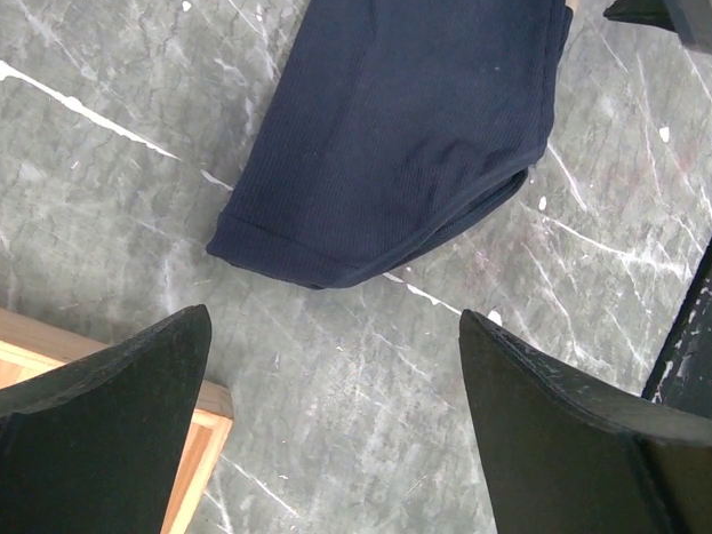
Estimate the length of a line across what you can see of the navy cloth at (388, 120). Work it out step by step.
Actual size ≈ 14.7 cm
Opposite edges: (283, 76), (525, 178)
Apparent size = √((525 − 283)² + (178 − 76)²) = 263 px
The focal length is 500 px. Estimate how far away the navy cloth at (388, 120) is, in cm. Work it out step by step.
Depth = focal length × actual size ÷ apparent size = 500 × 14.7 ÷ 263 = 27.9 cm
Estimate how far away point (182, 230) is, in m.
0.25
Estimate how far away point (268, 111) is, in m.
0.25
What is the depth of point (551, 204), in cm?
30.6
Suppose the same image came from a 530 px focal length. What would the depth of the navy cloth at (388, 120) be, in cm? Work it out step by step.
Depth = focal length × actual size ÷ apparent size = 530 × 14.7 ÷ 263 = 29.6 cm
